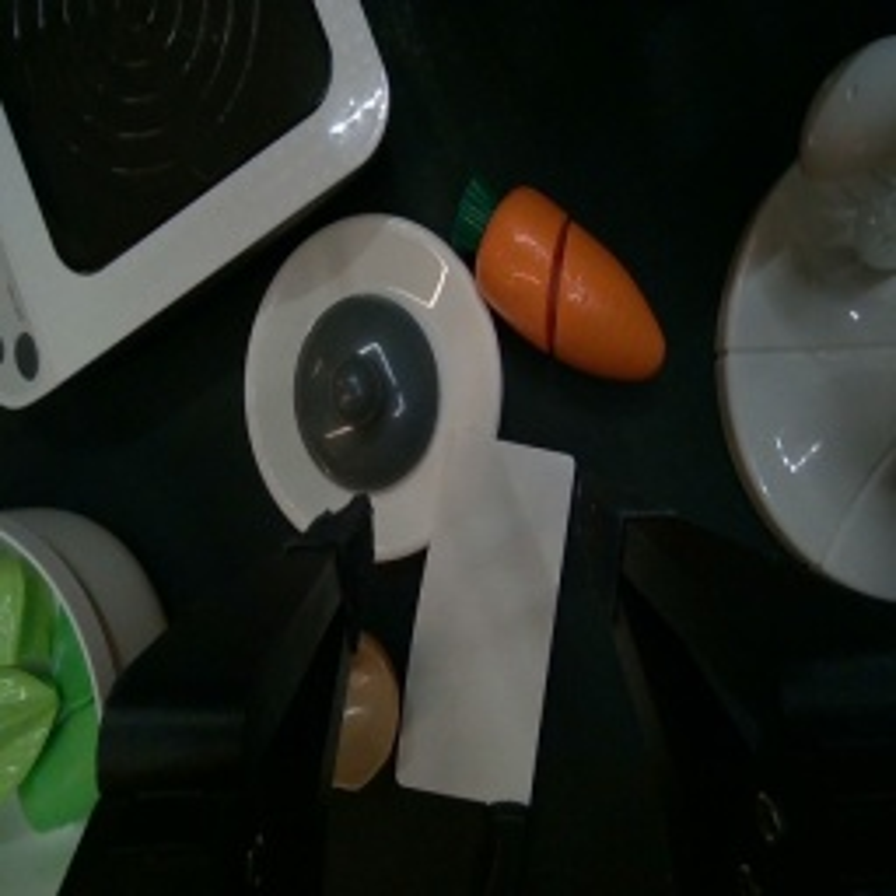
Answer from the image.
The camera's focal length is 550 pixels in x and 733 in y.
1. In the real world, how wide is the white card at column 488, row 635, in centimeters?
Around 5.2 cm, I'd say.
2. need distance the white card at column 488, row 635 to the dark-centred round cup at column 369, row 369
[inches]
Just about 3.5 in.
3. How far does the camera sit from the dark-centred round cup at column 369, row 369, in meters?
I'd say 0.206 m.
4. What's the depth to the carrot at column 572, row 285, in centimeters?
It's 19.4 cm away.
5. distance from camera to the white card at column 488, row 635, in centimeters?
Looks like 21.4 cm.
